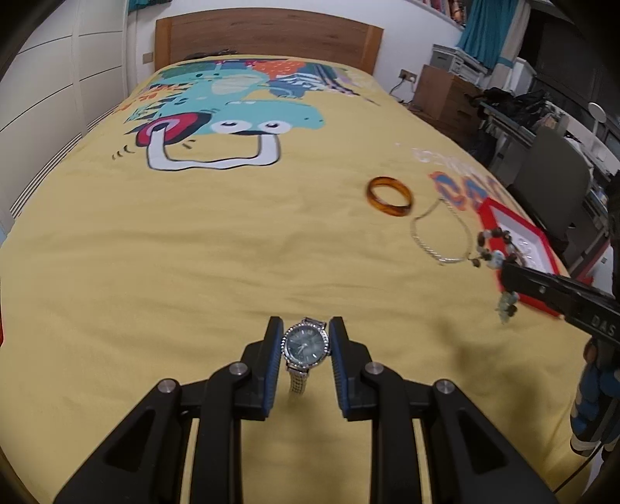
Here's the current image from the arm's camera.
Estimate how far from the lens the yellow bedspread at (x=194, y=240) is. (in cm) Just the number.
23.1
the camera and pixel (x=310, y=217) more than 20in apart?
no
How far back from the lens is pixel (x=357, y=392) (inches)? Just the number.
2.6
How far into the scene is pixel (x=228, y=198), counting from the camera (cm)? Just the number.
27.7
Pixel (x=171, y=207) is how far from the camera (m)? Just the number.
0.258
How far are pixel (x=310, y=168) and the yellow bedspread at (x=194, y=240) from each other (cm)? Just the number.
20.4
